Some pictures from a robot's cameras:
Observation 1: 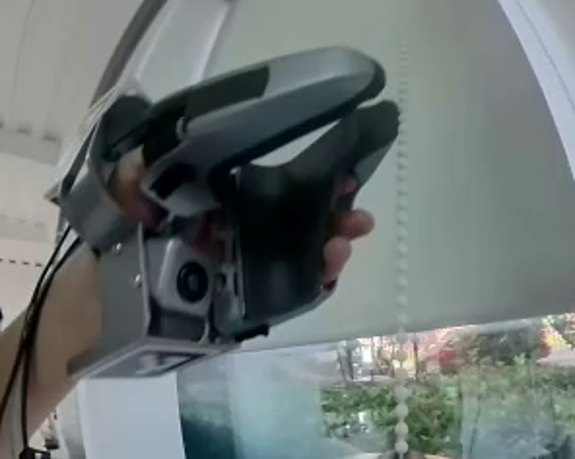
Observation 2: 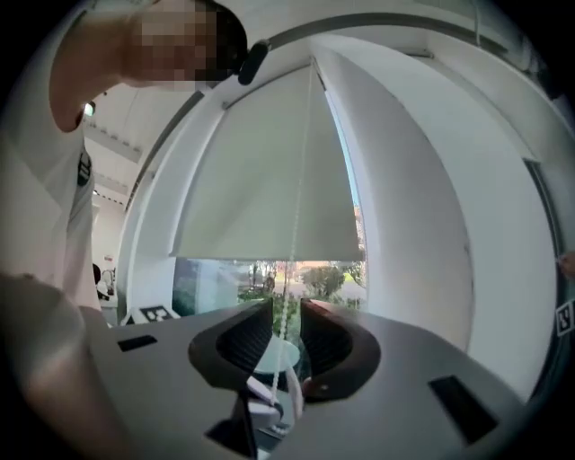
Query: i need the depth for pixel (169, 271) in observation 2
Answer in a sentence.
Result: In camera coordinates, pixel (169, 271) in observation 2 has a depth of 49.9 cm.
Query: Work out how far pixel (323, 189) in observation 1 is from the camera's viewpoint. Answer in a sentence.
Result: The camera sees pixel (323, 189) in observation 1 at a depth of 13.9 cm.
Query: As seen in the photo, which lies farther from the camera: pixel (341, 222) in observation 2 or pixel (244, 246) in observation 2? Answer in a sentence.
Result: Between pixel (244, 246) in observation 2 and pixel (341, 222) in observation 2, the one that lies farther from the camera is pixel (244, 246) in observation 2.
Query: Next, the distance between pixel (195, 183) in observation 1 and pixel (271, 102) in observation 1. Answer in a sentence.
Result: The Euclidean distance from pixel (195, 183) in observation 1 to pixel (271, 102) in observation 1 measures 4.9 cm.
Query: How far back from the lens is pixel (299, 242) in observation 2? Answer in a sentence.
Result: The camera is separated from pixel (299, 242) in observation 2 by 28.3 cm.
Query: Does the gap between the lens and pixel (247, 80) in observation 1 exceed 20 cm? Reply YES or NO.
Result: NO.
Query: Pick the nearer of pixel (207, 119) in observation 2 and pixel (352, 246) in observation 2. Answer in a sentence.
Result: Between pixel (207, 119) in observation 2 and pixel (352, 246) in observation 2, the one more in the foreground is pixel (352, 246) in observation 2.
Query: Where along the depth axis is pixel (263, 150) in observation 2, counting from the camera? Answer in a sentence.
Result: Pixel (263, 150) in observation 2 has a depth from the camera of 42.1 cm.
